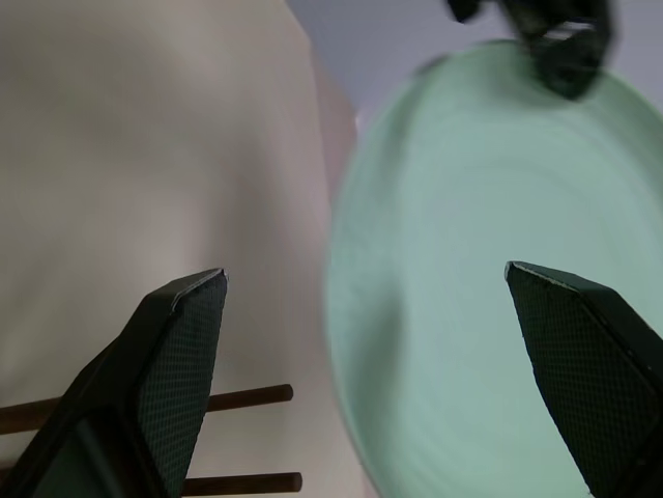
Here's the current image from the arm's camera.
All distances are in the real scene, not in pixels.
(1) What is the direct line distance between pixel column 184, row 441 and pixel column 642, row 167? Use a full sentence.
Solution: A straight line from pixel column 184, row 441 to pixel column 642, row 167 would be 0.208 metres long.
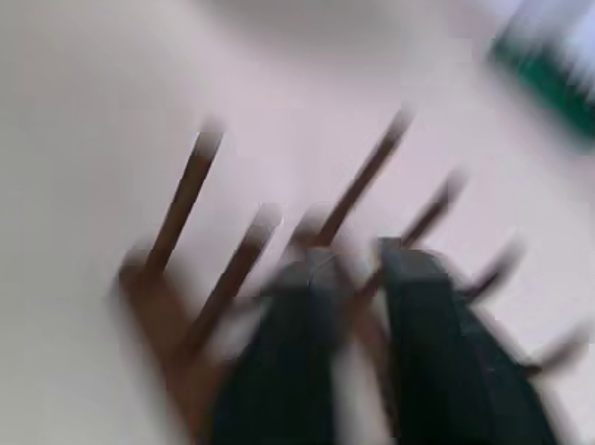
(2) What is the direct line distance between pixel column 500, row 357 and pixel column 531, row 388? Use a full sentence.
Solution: A straight line from pixel column 500, row 357 to pixel column 531, row 388 would be 0.005 metres long.
